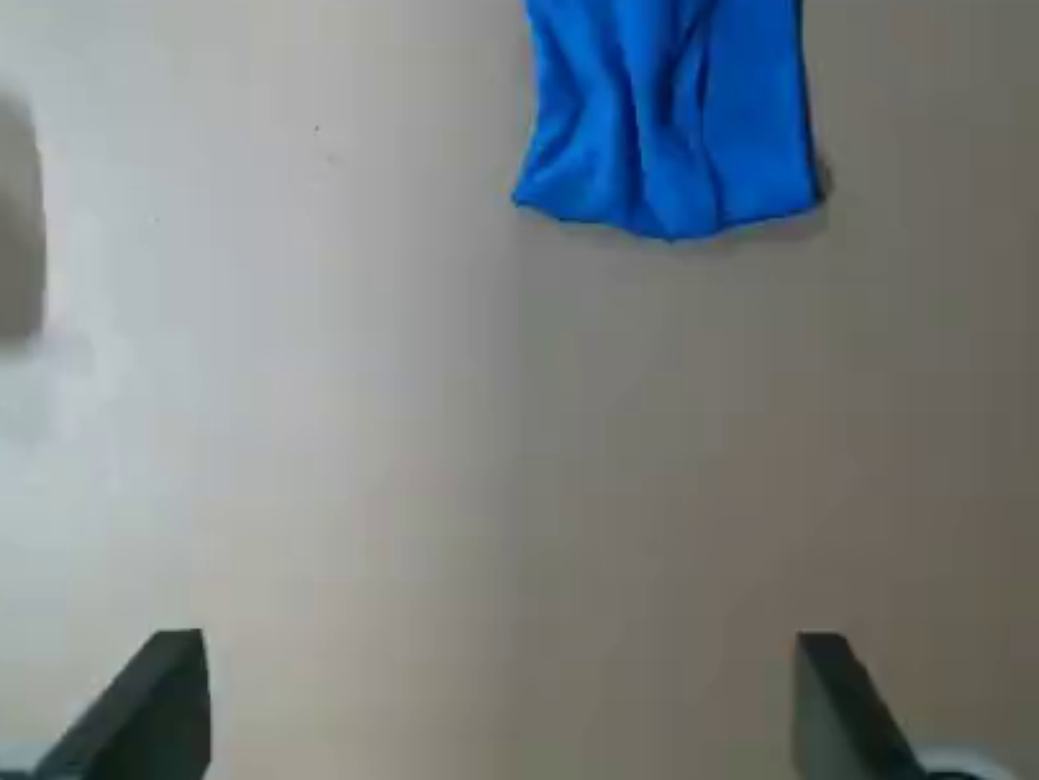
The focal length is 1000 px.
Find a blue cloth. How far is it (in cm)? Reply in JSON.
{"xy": [670, 134], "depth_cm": 53.6}
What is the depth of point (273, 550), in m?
0.611
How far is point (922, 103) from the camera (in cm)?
53.9
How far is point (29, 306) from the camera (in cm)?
59.0
